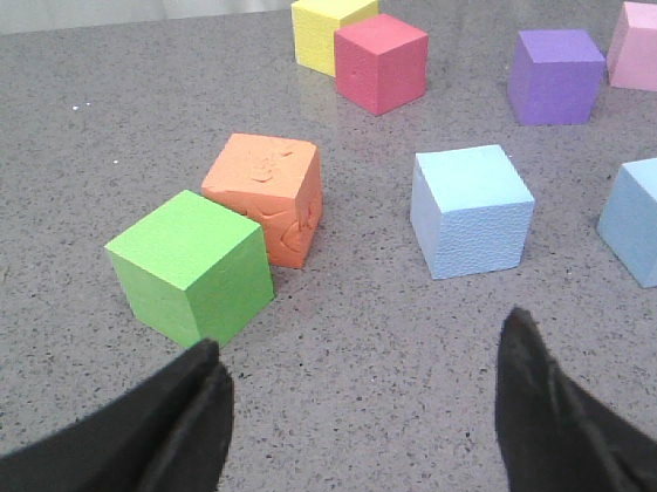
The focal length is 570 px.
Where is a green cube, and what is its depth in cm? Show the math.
Location: (191, 262)
Edge pixels: (155, 209), (239, 330)
Span in the image = √((239 - 155)² + (330 - 209)²) = 147 px
Actual span ≈ 8.5 cm
Distance from the camera = focal length × actual span / span in the image = 570 × 8.5 / 147 = 33.0 cm
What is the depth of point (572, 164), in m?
0.472
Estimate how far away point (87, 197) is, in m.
0.439
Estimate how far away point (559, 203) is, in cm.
43.7
